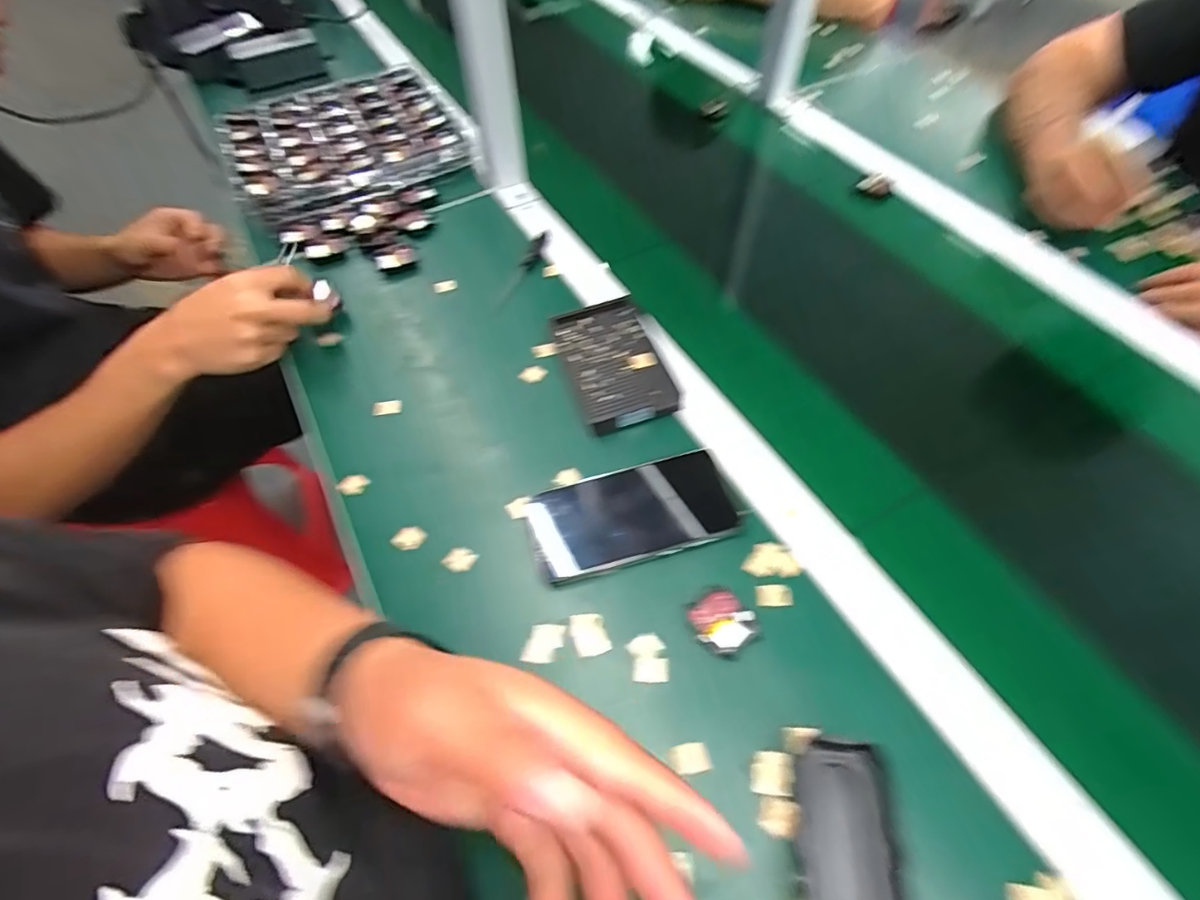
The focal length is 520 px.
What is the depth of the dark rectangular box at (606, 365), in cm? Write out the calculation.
Edges: (591, 306), (640, 423)
Actual size ≈ 12.2 cm
Size in the image = √((640 − 591)² + (423 − 306)²) = 127 px
Depth = focal length × actual size / size in the image = 520 × 12.2 / 127 = 50.0 cm
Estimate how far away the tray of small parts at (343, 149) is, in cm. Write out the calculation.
Edges: (230, 179), (444, 108)
Actual size ≈ 30.5 cm
Size in the image = √((444 − 230)² + (179 − 108)²) = 225 px
Depth = focal length × actual size / size in the image = 520 × 30.5 / 225 = 70.5 cm
